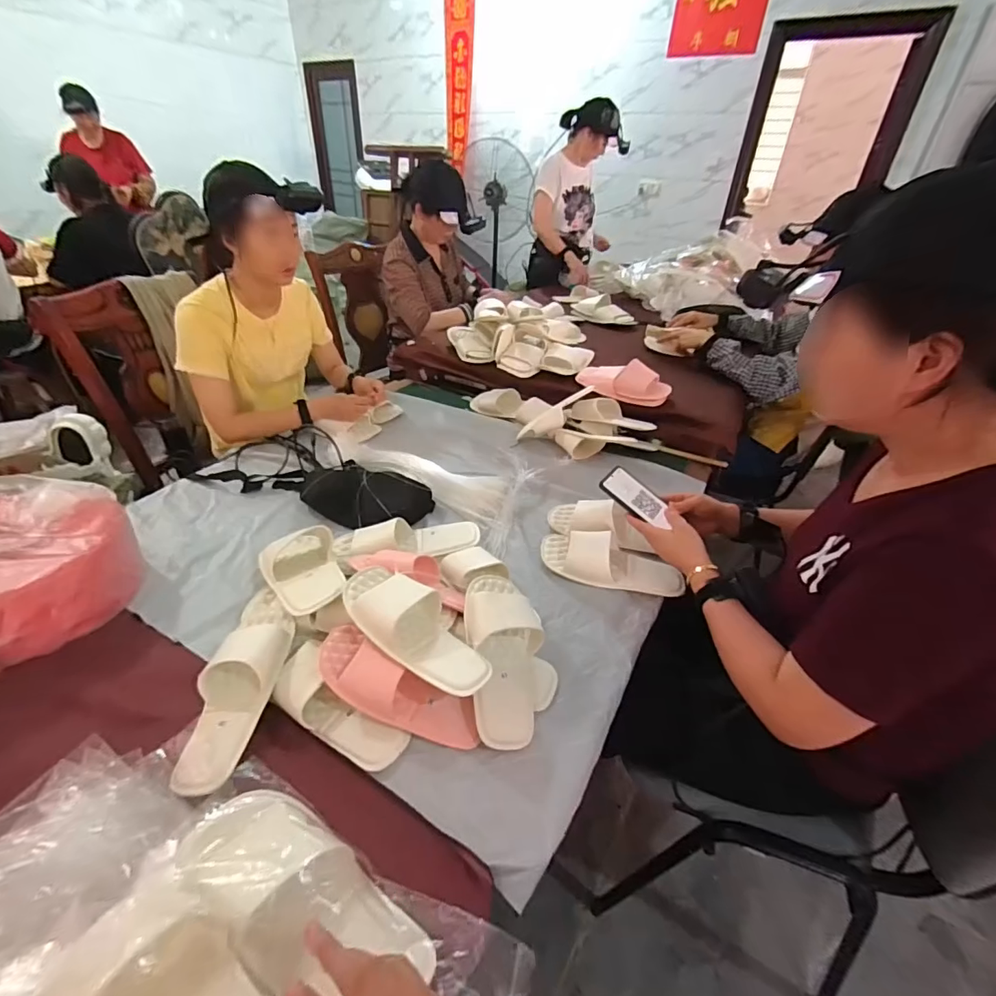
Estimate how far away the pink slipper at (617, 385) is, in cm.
121.8
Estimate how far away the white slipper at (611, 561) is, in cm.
85.1
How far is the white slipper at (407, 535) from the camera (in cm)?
86.2
